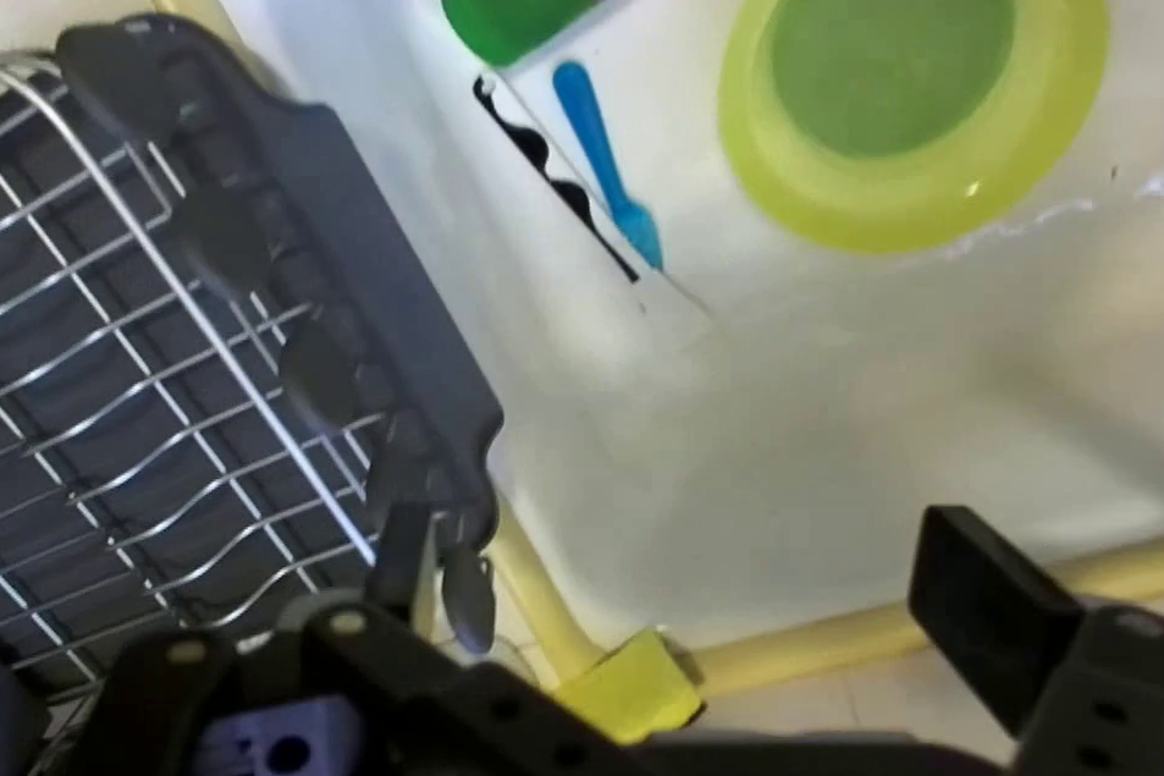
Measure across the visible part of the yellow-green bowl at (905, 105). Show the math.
Physical size ≈ 18.4 cm
Opposite edges: (720, 126), (1080, 126)
Size in the image = 1080 - 720 = 360 px
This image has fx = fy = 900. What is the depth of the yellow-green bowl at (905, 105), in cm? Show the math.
Distance from the camera = focal length × physical size / size in the image = 900 × 18.4 / 360 = 46.0 cm
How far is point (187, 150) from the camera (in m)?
0.389
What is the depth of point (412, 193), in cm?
54.5
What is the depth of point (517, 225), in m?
0.584
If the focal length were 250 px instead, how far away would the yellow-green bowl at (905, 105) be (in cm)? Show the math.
Distance from the camera = focal length × physical size / size in the image = 250 × 18.4 / 360 = 12.8 cm
